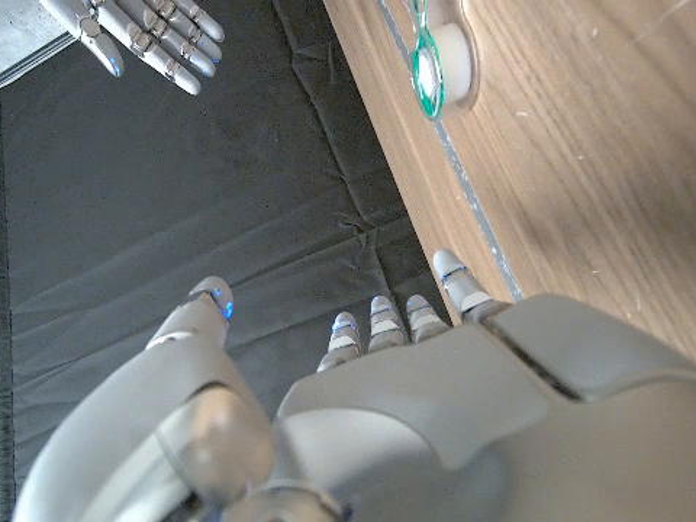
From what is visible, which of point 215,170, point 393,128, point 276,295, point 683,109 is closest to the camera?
point 683,109

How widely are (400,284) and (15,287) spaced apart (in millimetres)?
805

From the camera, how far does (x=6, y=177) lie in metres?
0.726

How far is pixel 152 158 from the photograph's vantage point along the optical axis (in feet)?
2.266

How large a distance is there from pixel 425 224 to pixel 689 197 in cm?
36.3

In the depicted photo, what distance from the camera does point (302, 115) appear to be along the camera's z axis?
2.221ft

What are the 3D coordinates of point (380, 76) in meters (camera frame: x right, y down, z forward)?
(0.041, -0.223, 0.432)

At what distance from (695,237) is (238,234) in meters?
0.611

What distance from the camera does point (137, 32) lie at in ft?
0.945

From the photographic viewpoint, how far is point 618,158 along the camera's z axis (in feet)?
0.438

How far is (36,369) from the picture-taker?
1.962ft

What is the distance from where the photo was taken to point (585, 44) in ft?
0.431

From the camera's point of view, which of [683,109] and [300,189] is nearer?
[683,109]

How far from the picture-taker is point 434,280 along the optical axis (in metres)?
0.565

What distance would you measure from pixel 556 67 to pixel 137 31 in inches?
13.20

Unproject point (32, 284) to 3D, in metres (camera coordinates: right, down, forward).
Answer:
(-0.668, 0.047, 0.646)

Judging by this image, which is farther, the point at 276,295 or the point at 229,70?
the point at 229,70

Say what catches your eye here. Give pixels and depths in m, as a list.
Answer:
- tape roll (442, 65): 0.204 m
- strip (464, 180): 0.283 m
